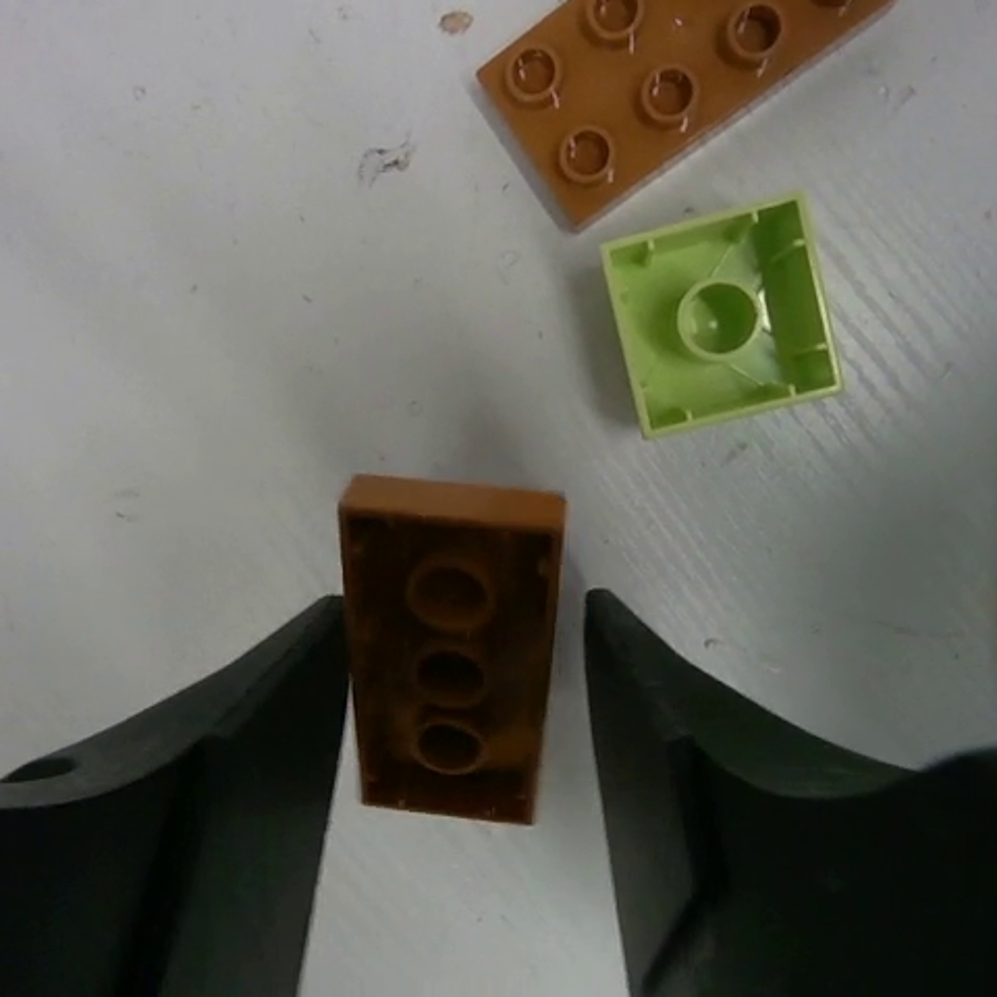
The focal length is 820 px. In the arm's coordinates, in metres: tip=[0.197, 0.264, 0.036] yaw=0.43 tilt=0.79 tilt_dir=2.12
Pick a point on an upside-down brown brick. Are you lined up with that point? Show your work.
Upside-down brown brick: pixel (453, 647)
Spot straight below the gripper: (467, 610)
Error right in the image ≈ 0.002 m
Error up in the image ≈ 0.000 m
Image right, in the arm's axes = (cos(yaw), sin(yaw)) = (cos(0.43), sin(0.43)) = (0.909, 0.417)
Image up, in the arm's axes = (-sin(yaw), cos(yaw)) = (-0.417, 0.909)
Move = error right × image right + error up × image up = 0.002 × (0.909, 0.417) + 0.000 × (-0.417, 0.909) = (0.002, 0.001) m
Goal = tip + move = (0.197, 0.264) + (0.002, 0.001) = (0.199, 0.265) m
Length of the move = √(0.002² + 0.001²) = 0.002 m
Lined up (within 0.02 m)? 0.002 < 0.02, so yes
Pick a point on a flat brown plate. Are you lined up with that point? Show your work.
Flat brown plate: pixel (669, 86)
Spot straight below the gripper: (467, 610)
Error right in the image ≈ 0.035 m
Error up in the image ≈ 0.089 m
Image right, in the arm's axes = (cos(yaw), sin(yaw)) = (cos(0.43), sin(0.43)) = (0.909, 0.417)
Image up, in the arm's axes = (-sin(yaw), cos(yaw)) = (-0.417, 0.909)
Move = error right × image right + error up × image up = 0.035 × (0.909, 0.417) + 0.089 × (-0.417, 0.909) = (-0.005, 0.095) m
Goal = tip + move = (0.197, 0.264) + (-0.005, 0.095) = (0.192, 0.359) m
Length of the move = √((-0.005)² + 0.095²) = 0.095 m
Lined up (within 0.02 m)? 0.095 ≥ 0.02, so no
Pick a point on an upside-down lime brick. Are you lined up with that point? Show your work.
Upside-down lime brick: pixel (725, 312)
Spot straight below the gripper: (467, 610)
Error right in the image ≈ 0.044 m
Error up in the image ≈ 0.051 m
Image right, in the arm's axes = (cos(yaw), sin(yaw)) = (cos(0.43), sin(0.43)) = (0.909, 0.417)
Image up, in the arm's axes = (-sin(yaw), cos(yaw)) = (-0.417, 0.909)
Move = error right × image right + error up × image up = 0.044 × (0.909, 0.417) + 0.051 × (-0.417, 0.909) = (0.019, 0.065) m
Goal = tip + move = (0.197, 0.264) + (0.019, 0.065) = (0.216, 0.329) m
Length of the move = √(0.019² + 0.065²) = 0.068 m
Lined up (within 0.02 m)? 0.068 ≥ 0.02, so no
